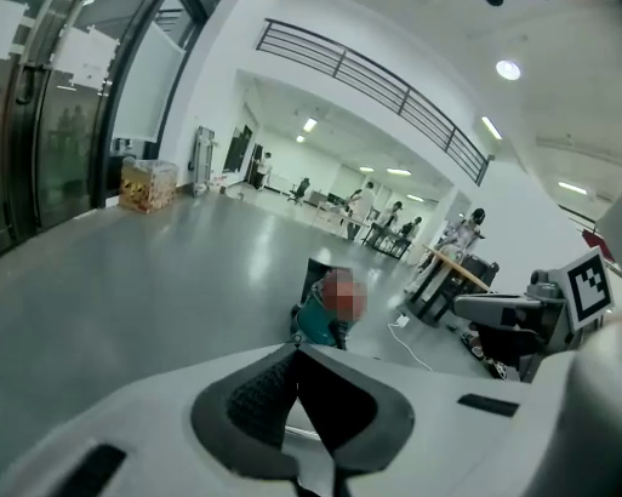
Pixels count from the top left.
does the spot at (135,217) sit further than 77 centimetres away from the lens yes
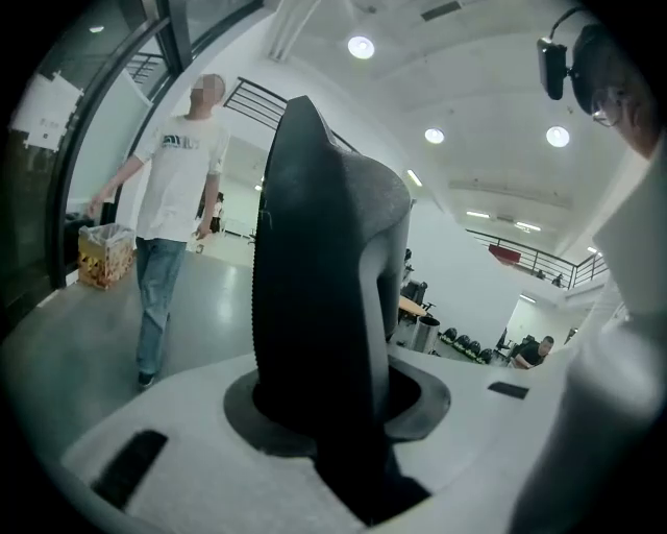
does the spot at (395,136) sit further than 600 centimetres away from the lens no
